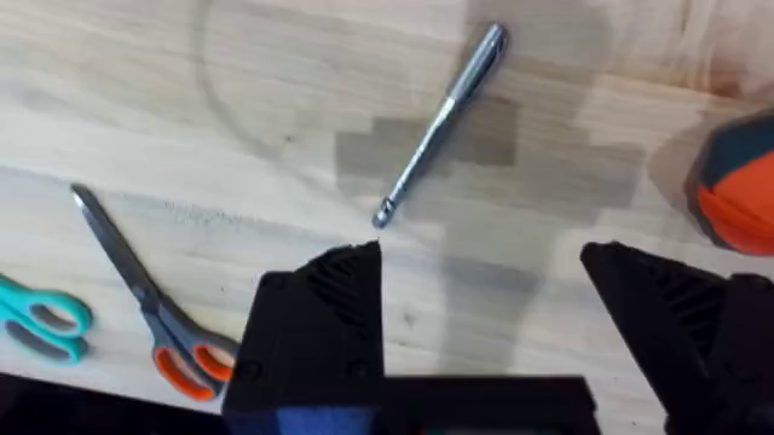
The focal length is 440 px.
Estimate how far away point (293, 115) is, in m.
0.276
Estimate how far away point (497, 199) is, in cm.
28.9
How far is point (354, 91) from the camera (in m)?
0.265
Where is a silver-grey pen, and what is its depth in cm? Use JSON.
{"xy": [490, 48], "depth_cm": 23.9}
